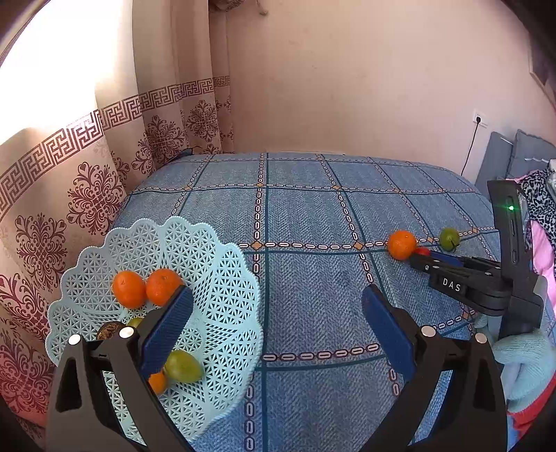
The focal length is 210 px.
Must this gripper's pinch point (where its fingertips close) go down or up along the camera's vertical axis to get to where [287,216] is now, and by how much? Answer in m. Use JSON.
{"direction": "up", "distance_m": 0.050}

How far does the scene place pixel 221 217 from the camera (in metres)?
0.283

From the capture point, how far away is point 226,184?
0.344m

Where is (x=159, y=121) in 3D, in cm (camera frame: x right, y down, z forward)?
(-29.1, -26.6, 43.2)

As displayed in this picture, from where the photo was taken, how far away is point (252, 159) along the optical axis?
443mm

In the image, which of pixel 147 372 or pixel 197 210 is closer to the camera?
pixel 147 372

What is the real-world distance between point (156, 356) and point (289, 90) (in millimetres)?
1064

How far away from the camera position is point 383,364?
0.146 meters

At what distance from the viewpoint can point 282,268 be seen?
227 mm

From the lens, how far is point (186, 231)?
205mm

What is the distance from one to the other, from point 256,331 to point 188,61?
69.2 centimetres

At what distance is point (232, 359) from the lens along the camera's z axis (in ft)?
0.441

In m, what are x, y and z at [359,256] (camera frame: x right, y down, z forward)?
(0.101, 0.035, 0.243)

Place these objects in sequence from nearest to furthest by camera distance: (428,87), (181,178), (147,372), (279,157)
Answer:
1. (147,372)
2. (181,178)
3. (279,157)
4. (428,87)

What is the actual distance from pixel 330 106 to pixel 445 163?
0.839 m

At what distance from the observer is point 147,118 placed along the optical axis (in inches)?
16.37

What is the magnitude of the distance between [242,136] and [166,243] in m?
0.946

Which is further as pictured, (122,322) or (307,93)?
(307,93)

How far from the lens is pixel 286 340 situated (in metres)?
0.168

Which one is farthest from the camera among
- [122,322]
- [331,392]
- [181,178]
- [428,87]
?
[428,87]

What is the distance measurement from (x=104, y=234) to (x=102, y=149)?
0.148 meters

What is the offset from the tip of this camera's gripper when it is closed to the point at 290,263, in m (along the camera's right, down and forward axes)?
(0.017, 0.004, 0.101)

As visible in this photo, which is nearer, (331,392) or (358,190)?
(331,392)

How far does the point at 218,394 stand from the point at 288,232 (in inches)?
7.74

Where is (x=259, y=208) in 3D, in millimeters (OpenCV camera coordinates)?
(-22, -28, 296)

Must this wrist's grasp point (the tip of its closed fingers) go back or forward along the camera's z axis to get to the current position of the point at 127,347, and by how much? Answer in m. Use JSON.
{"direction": "back", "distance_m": 0.076}

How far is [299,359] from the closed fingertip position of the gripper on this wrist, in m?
0.082
